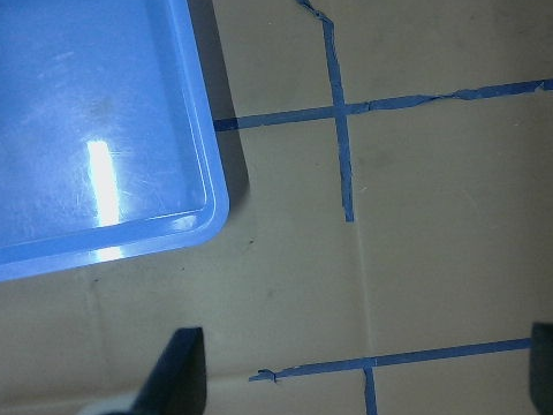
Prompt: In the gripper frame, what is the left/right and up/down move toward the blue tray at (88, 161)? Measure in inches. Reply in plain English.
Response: Needs 8.8 inches to the left and 0.5 inches up to point at the blue tray.

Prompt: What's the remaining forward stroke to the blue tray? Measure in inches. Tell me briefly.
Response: 12.5 inches in the pointing direction.

